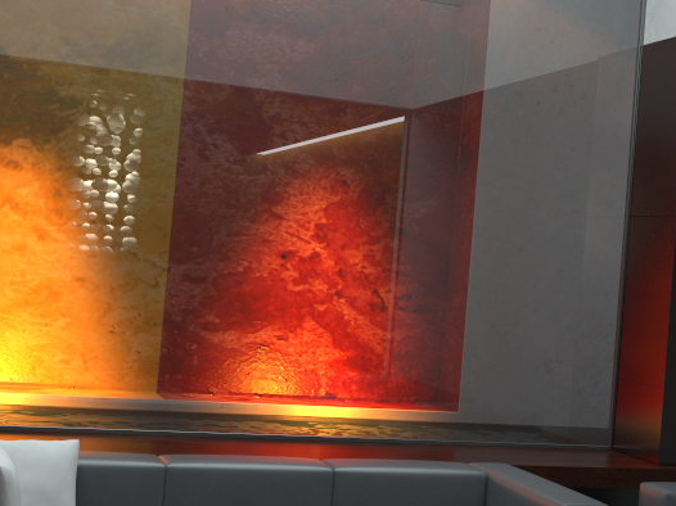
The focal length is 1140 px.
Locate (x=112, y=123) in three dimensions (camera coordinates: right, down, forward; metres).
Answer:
(-1.15, -0.66, 5.79)

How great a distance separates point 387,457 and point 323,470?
83cm

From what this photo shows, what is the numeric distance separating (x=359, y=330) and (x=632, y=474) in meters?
1.66

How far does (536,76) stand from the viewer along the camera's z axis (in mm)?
6596

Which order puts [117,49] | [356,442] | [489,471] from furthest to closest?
[356,442] > [117,49] > [489,471]

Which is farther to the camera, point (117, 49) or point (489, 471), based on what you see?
point (117, 49)

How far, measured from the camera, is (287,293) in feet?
20.1

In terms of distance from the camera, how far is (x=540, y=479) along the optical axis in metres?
5.15

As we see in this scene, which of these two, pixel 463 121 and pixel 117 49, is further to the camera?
pixel 463 121

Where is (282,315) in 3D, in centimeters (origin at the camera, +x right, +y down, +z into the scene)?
(-30, 33, 611)

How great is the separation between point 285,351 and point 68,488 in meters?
1.80

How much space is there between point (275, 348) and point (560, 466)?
64.0 inches

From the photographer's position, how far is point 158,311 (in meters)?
5.89

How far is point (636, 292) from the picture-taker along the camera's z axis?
667 centimetres

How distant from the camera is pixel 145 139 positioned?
5853 mm

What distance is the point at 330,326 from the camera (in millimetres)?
6206

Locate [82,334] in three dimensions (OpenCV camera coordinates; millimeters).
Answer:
(-1293, 413, 5764)

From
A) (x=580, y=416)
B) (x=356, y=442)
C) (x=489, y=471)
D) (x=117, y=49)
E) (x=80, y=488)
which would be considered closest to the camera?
(x=80, y=488)

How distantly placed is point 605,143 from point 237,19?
2323mm

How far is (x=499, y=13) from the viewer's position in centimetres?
651

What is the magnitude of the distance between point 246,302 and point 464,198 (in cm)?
139

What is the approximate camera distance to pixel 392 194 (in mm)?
6312

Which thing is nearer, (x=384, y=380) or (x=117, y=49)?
(x=117, y=49)
